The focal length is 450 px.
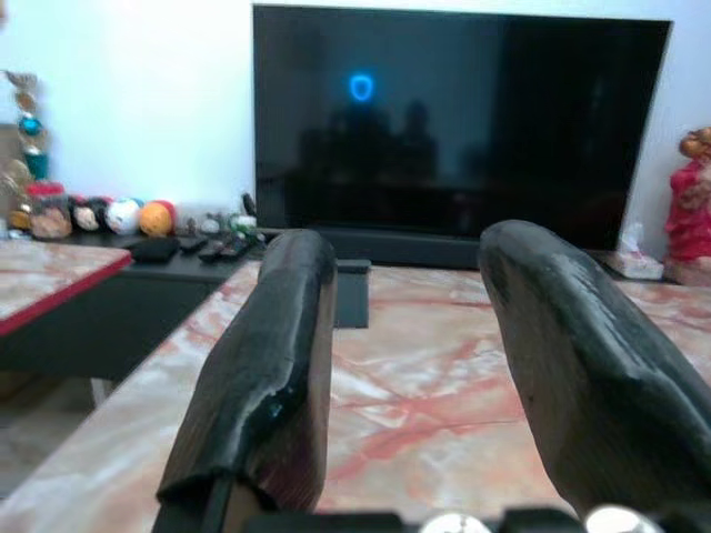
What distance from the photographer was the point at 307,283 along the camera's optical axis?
70 mm

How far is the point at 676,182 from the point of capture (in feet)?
4.122

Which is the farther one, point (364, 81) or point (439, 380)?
point (364, 81)

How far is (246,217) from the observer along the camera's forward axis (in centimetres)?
150.0

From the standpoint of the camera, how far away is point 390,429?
379 mm

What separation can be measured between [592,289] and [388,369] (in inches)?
16.51

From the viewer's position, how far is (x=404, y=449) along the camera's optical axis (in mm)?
357

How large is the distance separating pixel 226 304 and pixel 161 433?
10.45 inches

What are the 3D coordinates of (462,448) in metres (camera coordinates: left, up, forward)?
(-0.091, -0.151, 0.360)

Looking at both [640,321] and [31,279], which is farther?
[31,279]

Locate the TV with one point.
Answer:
(454, 123)

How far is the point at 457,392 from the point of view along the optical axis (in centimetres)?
43.5

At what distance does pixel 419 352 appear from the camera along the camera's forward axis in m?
0.508

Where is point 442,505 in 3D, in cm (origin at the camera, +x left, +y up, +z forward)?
(-6.4, -16.8, 30.5)

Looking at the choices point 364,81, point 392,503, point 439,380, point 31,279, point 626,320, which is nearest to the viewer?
point 626,320

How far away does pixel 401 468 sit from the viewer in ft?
1.107

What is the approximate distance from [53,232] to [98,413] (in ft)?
4.242

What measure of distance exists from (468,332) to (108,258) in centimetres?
62.9
